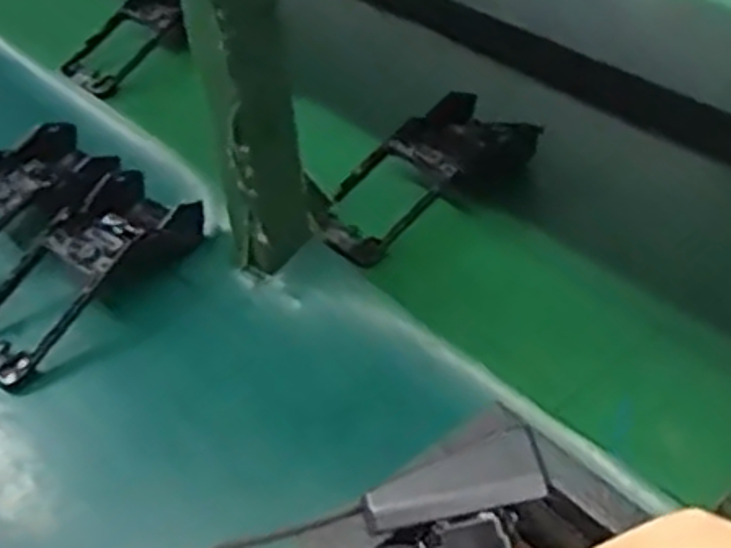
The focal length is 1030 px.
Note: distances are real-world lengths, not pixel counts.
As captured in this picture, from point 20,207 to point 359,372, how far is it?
0.296 metres

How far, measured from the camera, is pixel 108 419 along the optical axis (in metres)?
0.664

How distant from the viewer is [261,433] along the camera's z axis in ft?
2.133

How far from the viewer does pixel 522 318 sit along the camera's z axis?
26.82 inches

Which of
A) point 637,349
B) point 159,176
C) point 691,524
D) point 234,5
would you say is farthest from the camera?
point 159,176

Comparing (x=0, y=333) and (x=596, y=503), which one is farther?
(x=0, y=333)

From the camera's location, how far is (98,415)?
0.665 m

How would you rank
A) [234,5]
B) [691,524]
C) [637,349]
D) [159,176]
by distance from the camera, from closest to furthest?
[691,524]
[234,5]
[637,349]
[159,176]

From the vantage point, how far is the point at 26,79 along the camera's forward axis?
940mm

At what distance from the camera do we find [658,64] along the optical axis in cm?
121.7

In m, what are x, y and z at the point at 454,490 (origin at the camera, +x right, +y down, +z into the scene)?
(0.033, 0.080, 0.381)

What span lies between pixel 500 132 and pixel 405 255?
0.419 ft

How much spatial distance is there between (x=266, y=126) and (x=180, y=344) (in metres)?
0.158

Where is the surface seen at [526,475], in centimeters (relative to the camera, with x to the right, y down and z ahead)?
(6.0, 7.5, 38.3)

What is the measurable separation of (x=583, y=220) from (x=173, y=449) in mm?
329

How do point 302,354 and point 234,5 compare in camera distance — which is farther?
point 302,354

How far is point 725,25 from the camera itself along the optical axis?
114.2 cm

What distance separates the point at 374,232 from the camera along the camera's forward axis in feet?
2.431

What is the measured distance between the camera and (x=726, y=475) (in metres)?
0.554

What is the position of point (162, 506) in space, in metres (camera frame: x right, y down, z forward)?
(-0.126, 0.144, 0.635)

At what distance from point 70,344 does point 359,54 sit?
1.899 feet

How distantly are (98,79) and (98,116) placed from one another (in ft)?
0.320

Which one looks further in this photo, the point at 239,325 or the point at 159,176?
the point at 159,176
